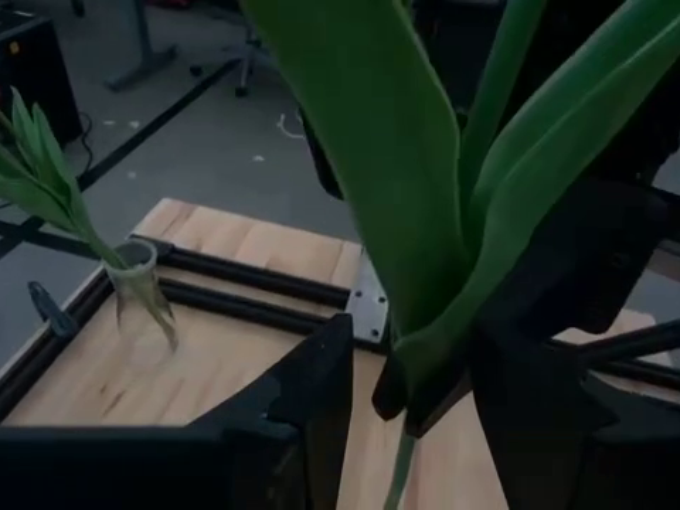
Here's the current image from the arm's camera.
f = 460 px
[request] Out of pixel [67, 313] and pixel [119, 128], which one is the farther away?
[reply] pixel [119, 128]
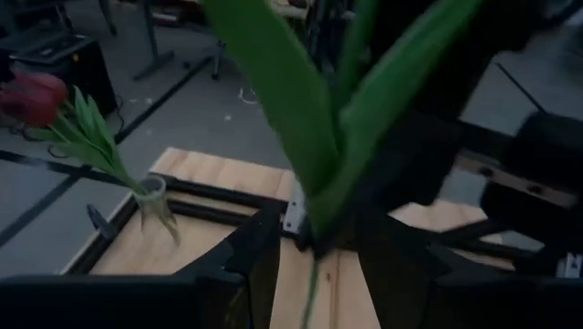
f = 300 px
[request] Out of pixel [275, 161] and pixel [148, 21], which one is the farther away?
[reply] pixel [148, 21]
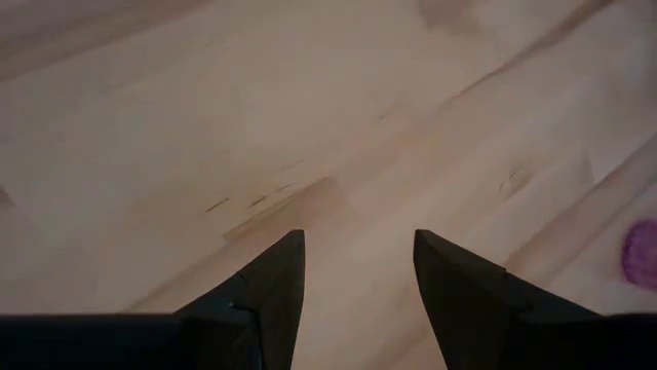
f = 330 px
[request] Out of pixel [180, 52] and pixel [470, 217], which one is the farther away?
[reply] pixel [470, 217]
